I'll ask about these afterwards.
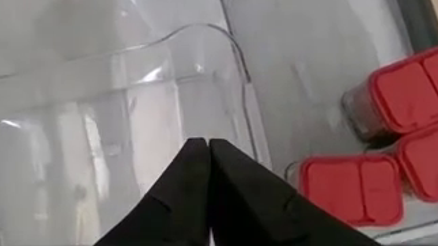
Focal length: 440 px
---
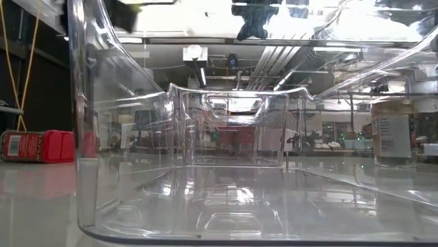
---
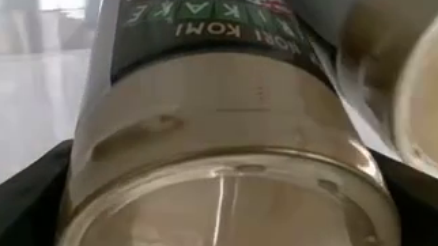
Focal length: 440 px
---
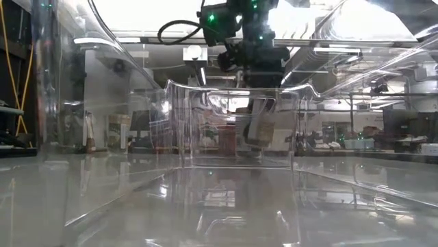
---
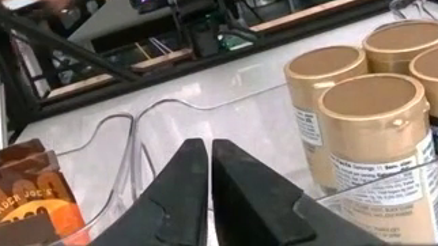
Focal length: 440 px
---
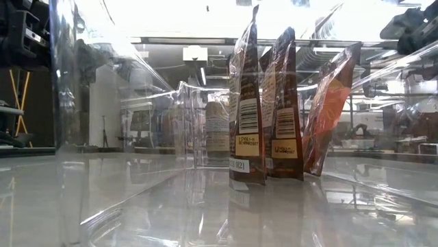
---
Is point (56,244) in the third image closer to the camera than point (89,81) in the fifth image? yes
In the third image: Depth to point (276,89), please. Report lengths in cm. about 7.6 centimetres
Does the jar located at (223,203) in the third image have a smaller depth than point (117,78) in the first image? yes
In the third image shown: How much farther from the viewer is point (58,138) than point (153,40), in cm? about 12.9 centimetres
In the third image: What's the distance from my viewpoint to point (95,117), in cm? about 8.0 centimetres
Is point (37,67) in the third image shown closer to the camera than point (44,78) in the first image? yes
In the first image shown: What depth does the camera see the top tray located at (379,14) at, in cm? about 42.7 centimetres
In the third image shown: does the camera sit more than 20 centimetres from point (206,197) no
